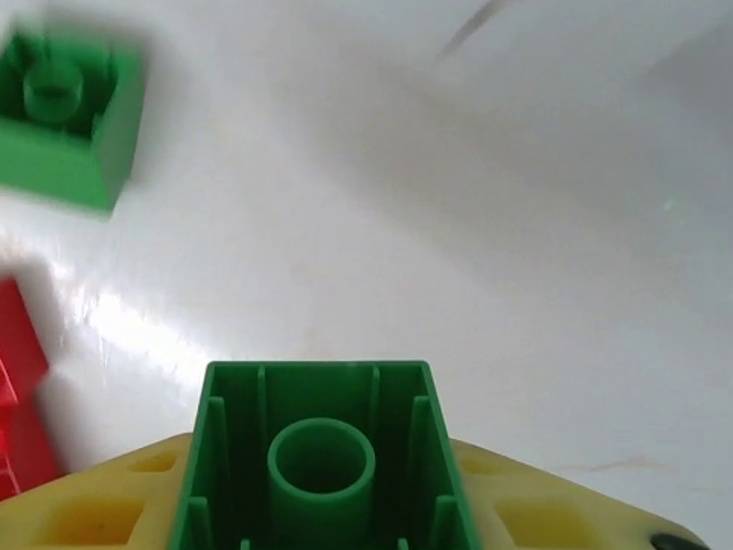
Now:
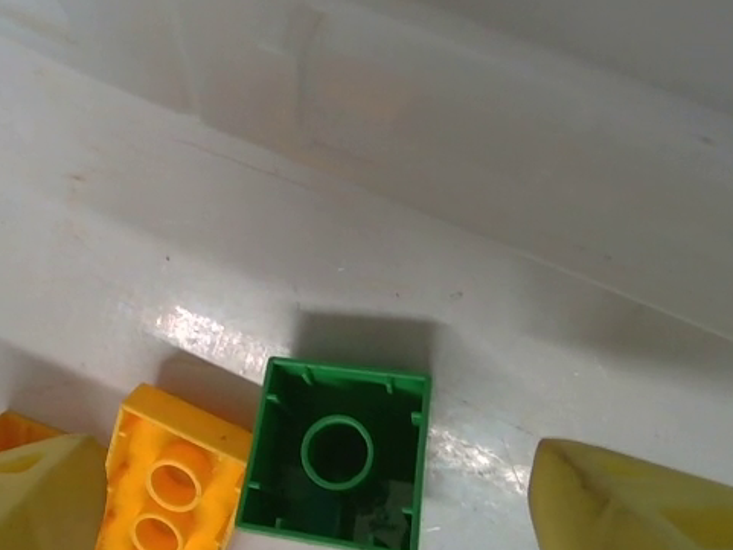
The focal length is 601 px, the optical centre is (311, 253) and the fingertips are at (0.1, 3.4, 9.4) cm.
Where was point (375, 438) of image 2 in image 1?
[87, 86]
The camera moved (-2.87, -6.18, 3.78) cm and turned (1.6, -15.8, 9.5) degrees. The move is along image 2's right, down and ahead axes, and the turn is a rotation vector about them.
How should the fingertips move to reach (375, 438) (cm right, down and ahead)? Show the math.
Match in image 1: (87, 86)
Lens distortion: small
With the camera's turn undone = (87, 86) rotated by (-1.6, 15.8, -9.5) degrees = (241, 137)
Shift in y = 137 - 438 = -301 px
Pixels from centre = 137 - 253 = -116 px
Depth = (focal length * move down - pixels from centre * move ahead) / shift = (601 * (-6.18) - (-116) * 3.78) / (-301) = (-3714.18 - (-438.48)) / (-301) = -3275.7 / (-301) = 10.9 cm
Right of the camera = (x - centre x) * depth / focal length = (375 - 311) * 10.9 / 601 = 1.2 cm
Down from the camera = (y - centre y) * depth / focal length = (438 - 253) * 10.9 / 601 = 3.4 cm
Offset = (right, down, depth) - fingertips = (1.2, 3.4, 10.9) - (0.1, 3.4, 9.4) = (1.1, 0.0, 1.5) cm
Between the fingers? maybe
